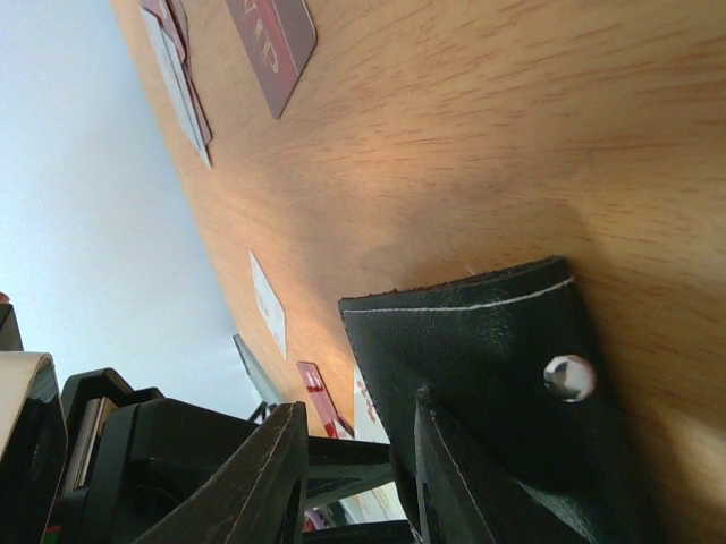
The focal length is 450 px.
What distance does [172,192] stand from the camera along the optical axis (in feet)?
2.105

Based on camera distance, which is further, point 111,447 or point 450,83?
point 111,447

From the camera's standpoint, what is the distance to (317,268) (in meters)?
0.181

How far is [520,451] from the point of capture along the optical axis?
0.076 metres

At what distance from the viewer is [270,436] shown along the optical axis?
76 mm

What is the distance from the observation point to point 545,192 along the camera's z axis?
2.56 inches

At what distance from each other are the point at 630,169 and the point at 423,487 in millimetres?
74

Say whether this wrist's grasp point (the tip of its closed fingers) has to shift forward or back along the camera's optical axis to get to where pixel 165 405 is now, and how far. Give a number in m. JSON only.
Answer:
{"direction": "forward", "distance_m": 0.037}

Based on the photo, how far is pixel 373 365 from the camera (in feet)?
0.384

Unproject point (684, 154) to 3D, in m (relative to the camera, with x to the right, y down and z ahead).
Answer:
(0.034, -0.012, 0.047)

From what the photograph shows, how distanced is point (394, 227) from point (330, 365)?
0.130m

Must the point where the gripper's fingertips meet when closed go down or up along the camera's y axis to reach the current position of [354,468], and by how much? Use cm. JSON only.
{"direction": "down", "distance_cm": 2.7}

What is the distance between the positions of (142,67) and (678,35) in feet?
1.739

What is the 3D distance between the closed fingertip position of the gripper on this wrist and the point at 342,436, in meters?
0.175

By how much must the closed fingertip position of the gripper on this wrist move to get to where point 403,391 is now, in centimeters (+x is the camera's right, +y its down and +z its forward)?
(1.0, -0.5, 1.1)

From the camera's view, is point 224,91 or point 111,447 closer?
point 111,447

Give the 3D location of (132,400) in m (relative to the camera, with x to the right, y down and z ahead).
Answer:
(-0.078, 0.045, 0.152)

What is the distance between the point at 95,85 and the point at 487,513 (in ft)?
2.250

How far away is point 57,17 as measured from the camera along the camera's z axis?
0.542 m

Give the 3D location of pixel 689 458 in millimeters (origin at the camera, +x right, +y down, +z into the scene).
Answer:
(45, 26, 60)

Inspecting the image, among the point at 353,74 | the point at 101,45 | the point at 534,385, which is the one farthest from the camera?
the point at 101,45

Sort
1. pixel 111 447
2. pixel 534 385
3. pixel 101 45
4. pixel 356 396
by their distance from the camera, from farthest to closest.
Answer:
pixel 101 45, pixel 356 396, pixel 111 447, pixel 534 385

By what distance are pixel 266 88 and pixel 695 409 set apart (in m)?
0.146

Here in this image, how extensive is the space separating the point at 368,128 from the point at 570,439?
75 millimetres

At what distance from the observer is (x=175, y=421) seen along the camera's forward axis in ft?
0.425

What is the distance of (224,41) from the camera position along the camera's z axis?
176mm

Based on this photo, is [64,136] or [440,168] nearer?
[440,168]
